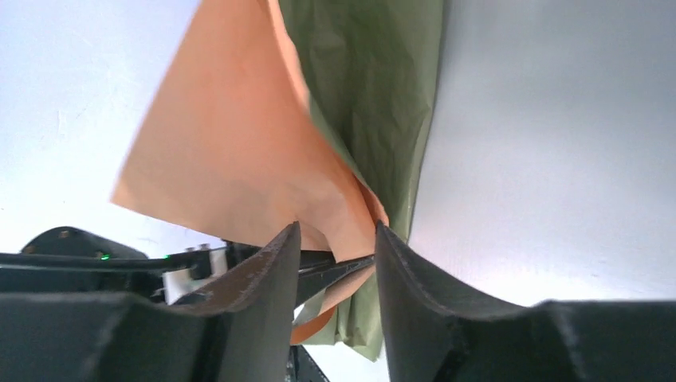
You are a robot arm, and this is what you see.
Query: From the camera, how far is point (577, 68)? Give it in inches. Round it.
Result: I'd say 6 inches.
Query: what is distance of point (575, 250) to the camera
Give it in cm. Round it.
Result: It's about 16 centimeters away.
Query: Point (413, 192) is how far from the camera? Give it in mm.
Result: 262 millimeters or so.
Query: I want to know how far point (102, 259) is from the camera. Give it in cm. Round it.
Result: About 19 centimeters.
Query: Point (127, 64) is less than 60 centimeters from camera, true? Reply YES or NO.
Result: NO
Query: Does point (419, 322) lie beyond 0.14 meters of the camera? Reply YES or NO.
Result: NO
